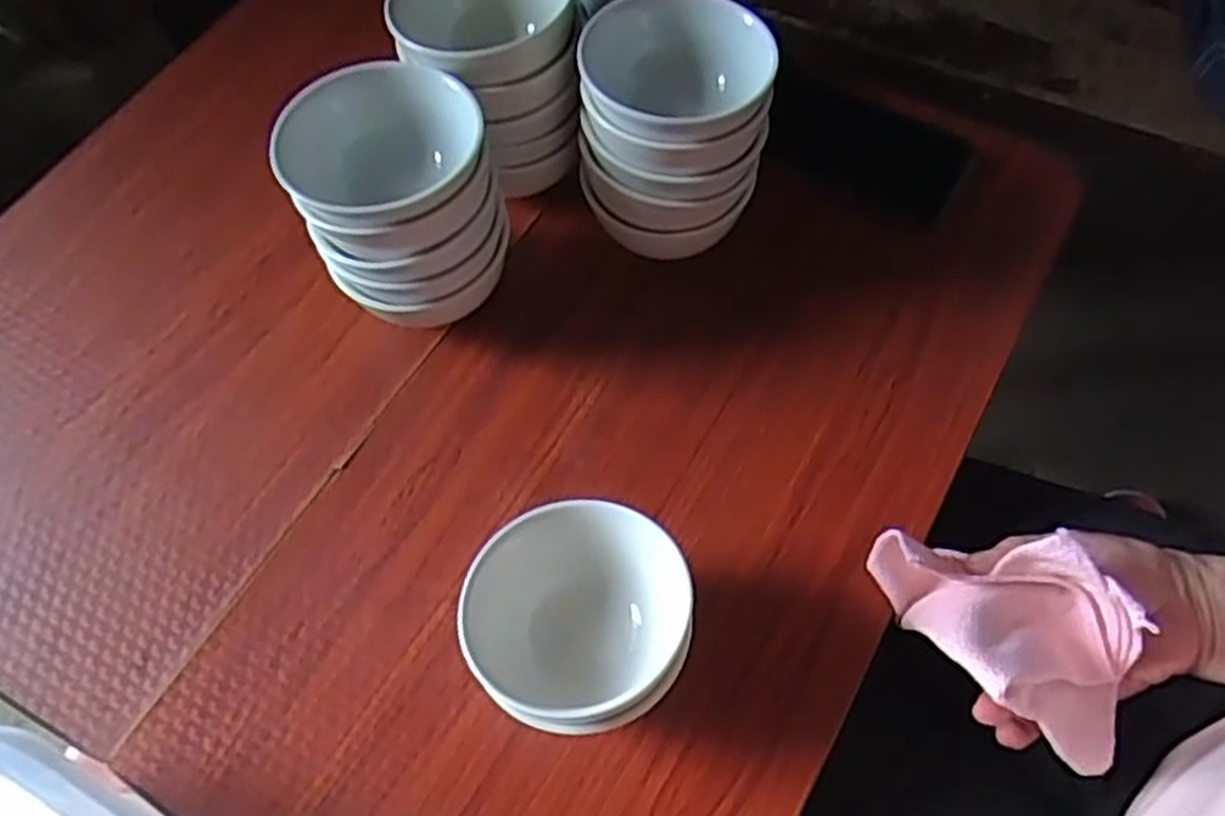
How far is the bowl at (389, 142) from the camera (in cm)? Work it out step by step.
Edges: (268, 145), (485, 146)
Actual size ~ 10.9 cm
Apparent size = sqrt((485 - 268)**2 + (146 - 145)**2) = 217 px
Focal length ~ 890 px
Distance = focal length * actual size / apparent size = 890 * 10.9 / 217 = 44.7 cm
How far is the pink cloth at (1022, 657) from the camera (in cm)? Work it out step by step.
Edges: (871, 549), (1115, 755)
Actual size ~ 15.1 cm
Apparent size = sqrt((1115 - 871)**2 + (755 - 549)**2) = 319 px
Distance = focal length * actual size / apparent size = 890 * 15.1 / 319 = 42.1 cm
